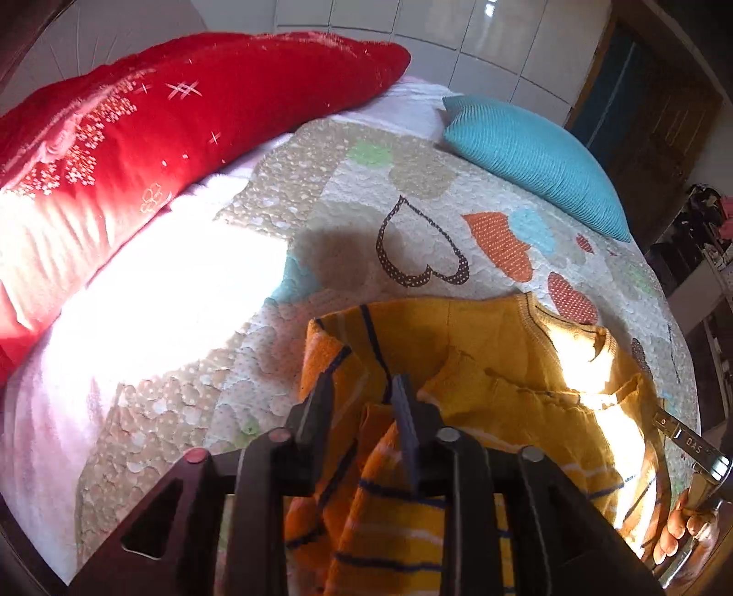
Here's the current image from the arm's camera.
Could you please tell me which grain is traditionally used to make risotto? Short-grain rice, such as Arborio.
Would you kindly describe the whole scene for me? A mustard-yellow garment with dark stripes lies partly folded on a quilt decorated with hearts, with a black two-jawed gripper in front of it. A large shiny red pillow is on the left and a turquoise one is at the back right, near a tiled wall. Bright light falls across parts of the bed, and a hand and part of another device are visible at the right edge.
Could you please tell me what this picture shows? It shows a piece of clothing lying on a bed with a patterned quilt and pillows, seen from just behind a dark gripper.
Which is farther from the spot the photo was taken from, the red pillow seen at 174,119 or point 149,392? The red pillow seen at 174,119
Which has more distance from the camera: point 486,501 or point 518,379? Point 518,379
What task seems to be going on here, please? Someone appears to be folding a garment on a bed using hand-held grippers.
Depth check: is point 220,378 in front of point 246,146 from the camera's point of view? Yes
